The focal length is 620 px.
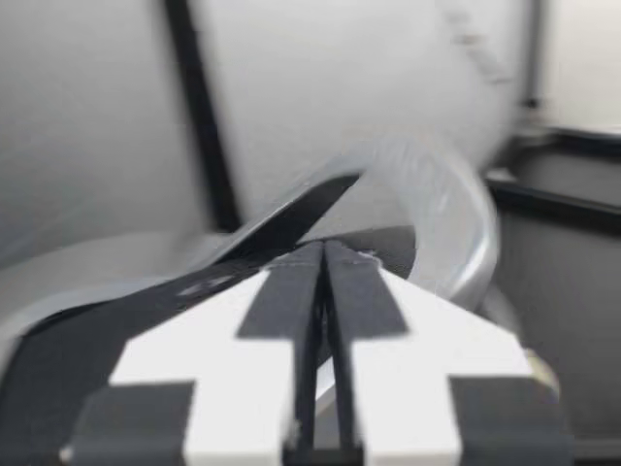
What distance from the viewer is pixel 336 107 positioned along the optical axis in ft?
1.567

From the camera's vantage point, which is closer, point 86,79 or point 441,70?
point 86,79

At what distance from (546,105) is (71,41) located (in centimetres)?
60.0

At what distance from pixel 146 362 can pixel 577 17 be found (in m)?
0.758

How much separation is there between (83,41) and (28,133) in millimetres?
57

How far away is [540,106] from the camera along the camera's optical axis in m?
0.752

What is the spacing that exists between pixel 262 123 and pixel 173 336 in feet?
1.185

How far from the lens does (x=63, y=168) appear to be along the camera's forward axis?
339mm

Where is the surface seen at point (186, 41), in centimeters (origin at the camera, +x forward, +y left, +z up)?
(36.4, 8.4, 11.1)

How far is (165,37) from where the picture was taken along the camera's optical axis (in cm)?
36.3

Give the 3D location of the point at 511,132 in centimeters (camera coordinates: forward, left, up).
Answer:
(75.8, -22.2, 11.9)

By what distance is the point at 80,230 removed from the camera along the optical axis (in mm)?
358

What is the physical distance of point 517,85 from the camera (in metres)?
0.740

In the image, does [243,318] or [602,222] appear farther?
[602,222]

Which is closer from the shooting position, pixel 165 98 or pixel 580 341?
pixel 165 98

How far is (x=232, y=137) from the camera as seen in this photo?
0.412m

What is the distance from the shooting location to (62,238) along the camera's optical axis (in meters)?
0.351

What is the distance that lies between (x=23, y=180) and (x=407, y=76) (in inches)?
13.35

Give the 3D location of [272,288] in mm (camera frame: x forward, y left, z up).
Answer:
(88, 8, -8)

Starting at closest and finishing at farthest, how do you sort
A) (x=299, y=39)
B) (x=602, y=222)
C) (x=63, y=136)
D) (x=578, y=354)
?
(x=63, y=136), (x=299, y=39), (x=578, y=354), (x=602, y=222)

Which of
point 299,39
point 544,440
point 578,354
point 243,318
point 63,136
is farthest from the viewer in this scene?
point 578,354

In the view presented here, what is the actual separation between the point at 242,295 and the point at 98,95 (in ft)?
0.974

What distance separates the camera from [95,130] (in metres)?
0.349
